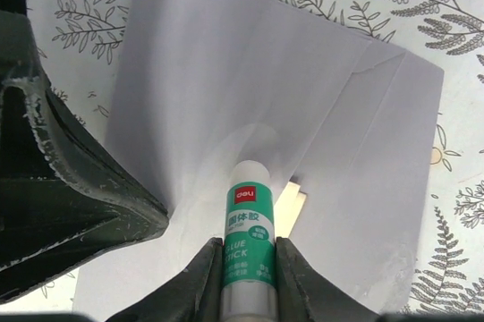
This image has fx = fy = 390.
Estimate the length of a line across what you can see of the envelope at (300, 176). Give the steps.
Real size ≈ 15.0 cm
Edges: (106, 139), (423, 200)
Size in pixels = sqrt((423 - 106)^2 + (200 - 139)^2) = 323 px
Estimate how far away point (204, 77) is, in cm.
16.5
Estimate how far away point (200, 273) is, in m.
0.10
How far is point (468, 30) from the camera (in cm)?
15.0
